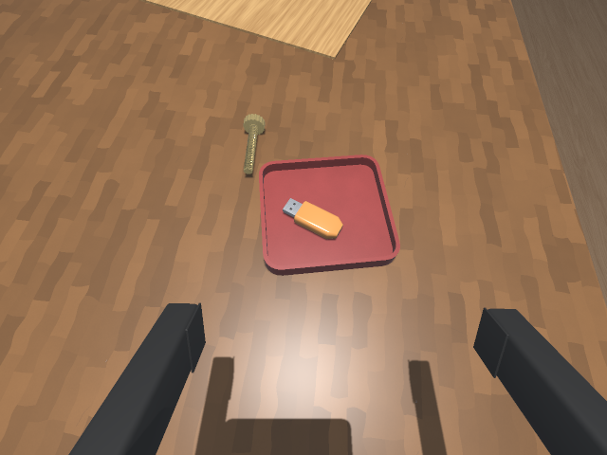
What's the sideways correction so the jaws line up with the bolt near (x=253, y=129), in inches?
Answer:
Estimate: 2 inches left.
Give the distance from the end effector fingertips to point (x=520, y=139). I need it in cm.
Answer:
I estimate 29 centimetres.
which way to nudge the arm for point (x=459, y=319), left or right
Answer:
Right.
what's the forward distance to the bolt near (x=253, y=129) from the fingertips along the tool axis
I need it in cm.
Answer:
20 centimetres from the fingertips.
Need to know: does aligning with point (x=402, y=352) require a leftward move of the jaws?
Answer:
No
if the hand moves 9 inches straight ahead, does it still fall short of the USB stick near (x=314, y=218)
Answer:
No
